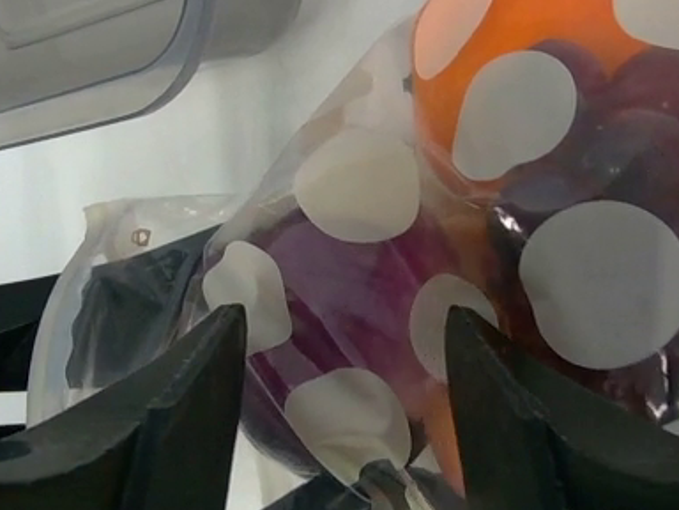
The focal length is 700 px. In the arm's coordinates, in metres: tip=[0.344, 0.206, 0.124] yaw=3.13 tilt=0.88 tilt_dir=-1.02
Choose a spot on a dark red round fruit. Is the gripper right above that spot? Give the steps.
Dark red round fruit: pixel (660, 80)
Going straight down, the gripper lands at: (343, 320)
Gap right in the image ≈ 0.059 m
Gap up in the image ≈ 0.049 m
Image right, in the arm's axes = (cos(yaw), sin(yaw)) = (cos(3.13), sin(3.13)) = (-1.000, 0.012)
Image up, in the arm's axes = (-sin(yaw), cos(yaw)) = (-0.012, -1.000)
Move = gap right × image right + gap up × image up = 0.059 × (-1.000, 0.012) + 0.049 × (-0.012, -1.000) = (-0.060, -0.048) m
New position = tip + move = (0.344, 0.206) + (-0.060, -0.048) = (0.284, 0.158) m
Distance to move = √((-0.060)² + (-0.048)²) = 0.077 m
Lined up (within 0.02 m)? 0.077 ≥ 0.02, so no
